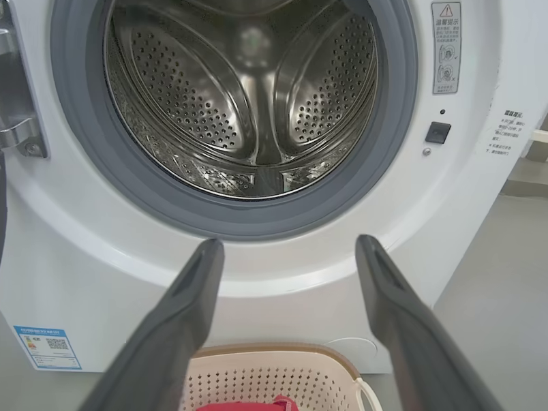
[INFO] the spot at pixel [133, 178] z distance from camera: 14 inches
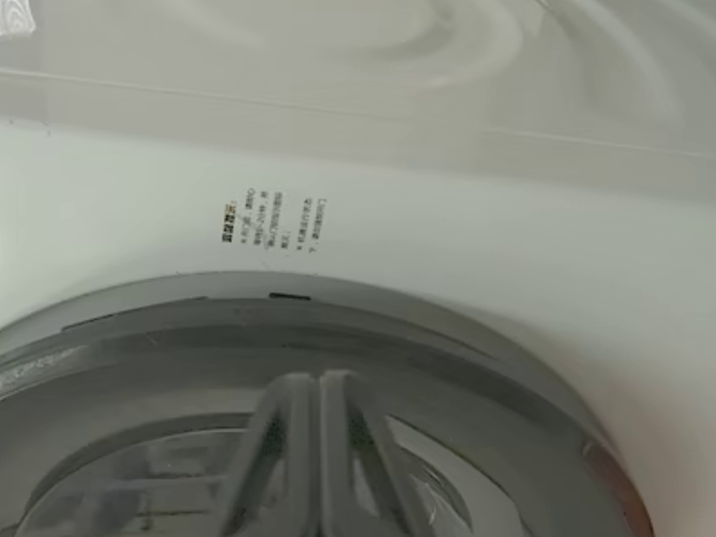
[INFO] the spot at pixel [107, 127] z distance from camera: 16 inches
